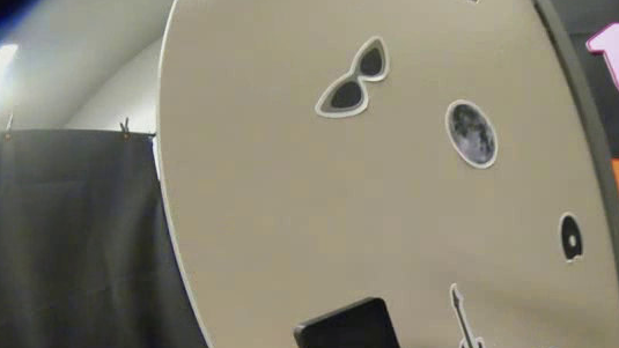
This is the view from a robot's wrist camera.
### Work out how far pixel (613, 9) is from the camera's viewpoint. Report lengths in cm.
66.5 cm

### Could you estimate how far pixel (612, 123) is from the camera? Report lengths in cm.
63.6 cm

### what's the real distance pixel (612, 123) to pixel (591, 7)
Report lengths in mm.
392 mm

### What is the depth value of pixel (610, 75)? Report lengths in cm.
65.4 cm

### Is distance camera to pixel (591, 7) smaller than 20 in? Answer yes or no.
No

